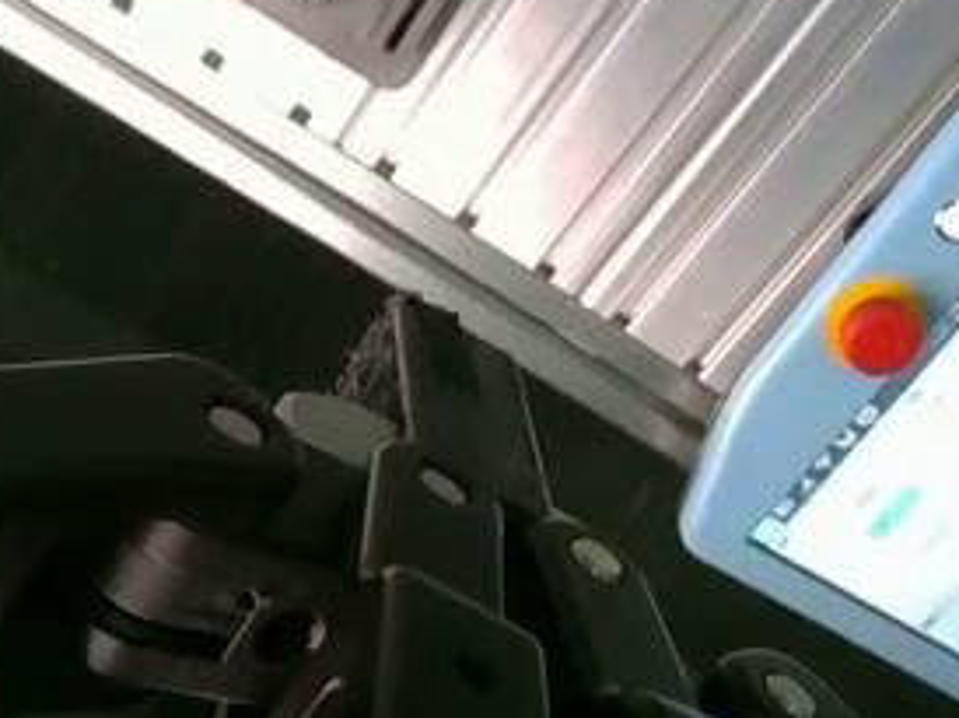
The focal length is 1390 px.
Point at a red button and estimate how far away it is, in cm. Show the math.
Location: (880, 330)
Endpoints: (840, 356), (921, 315)
Apparent size = √((921 - 840)² + (356 - 315)²) = 91 px
Real size ≈ 3.3 cm
Depth = focal length × real size / apparent size = 1390 × 3.3 / 91 = 50.4 cm
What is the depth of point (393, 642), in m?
0.098
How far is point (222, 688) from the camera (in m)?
0.115
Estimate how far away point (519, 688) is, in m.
0.101
